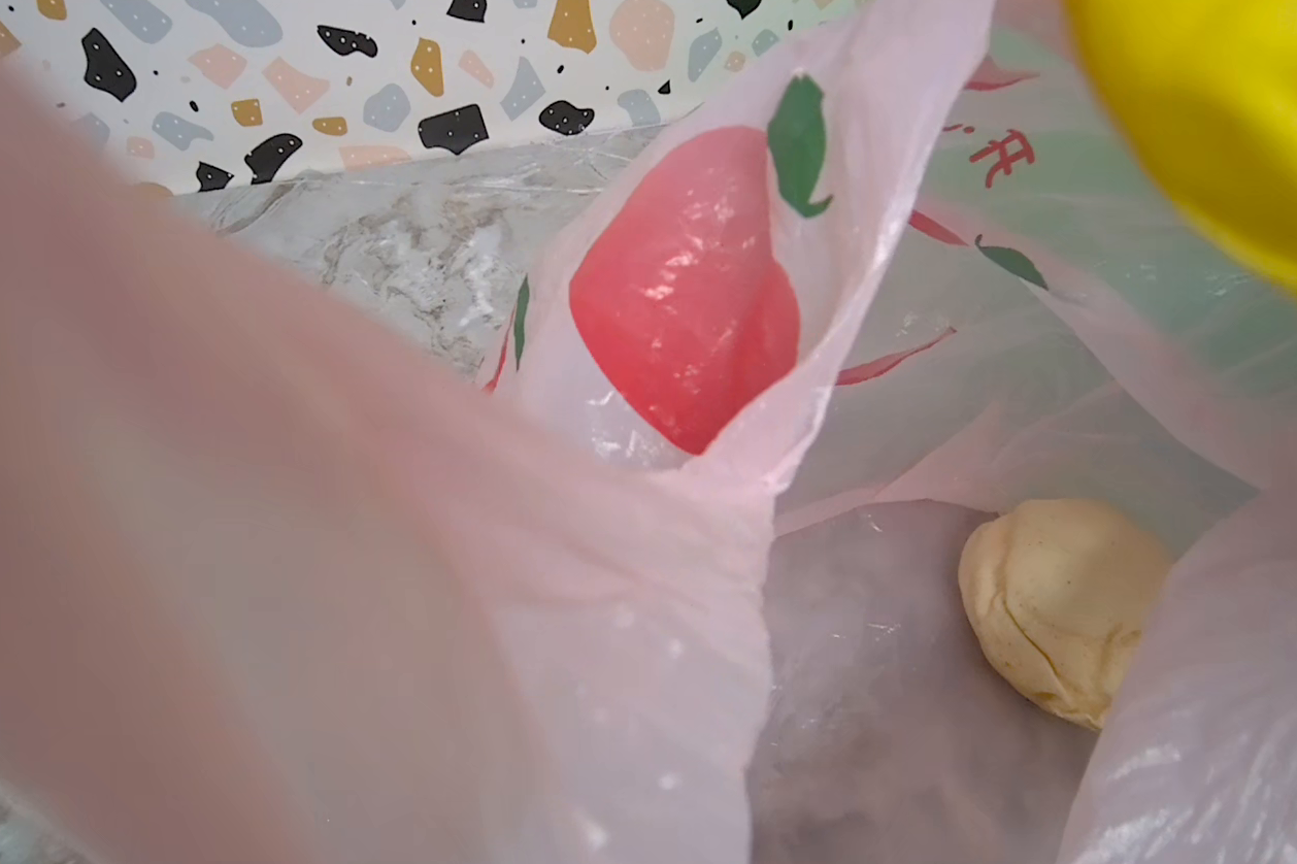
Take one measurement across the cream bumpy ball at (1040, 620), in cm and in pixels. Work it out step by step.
Physical size ~ 7.1 cm
Edges: (1012, 686), (1092, 500)
Size in pixels = sqrt((1092 - 1012)**2 + (686 - 500)**2) = 202 px
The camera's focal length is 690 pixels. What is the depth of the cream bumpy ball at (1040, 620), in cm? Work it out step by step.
Depth = focal length * physical size / size in pixels = 690 * 7.1 / 202 = 24.3 cm
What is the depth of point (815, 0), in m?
0.599
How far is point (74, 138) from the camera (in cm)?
51.5
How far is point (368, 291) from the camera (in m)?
0.455
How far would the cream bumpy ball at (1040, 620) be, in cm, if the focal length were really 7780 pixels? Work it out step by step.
Depth = focal length * physical size / size in pixels = 7780 * 7.1 / 202 = 273.5 cm
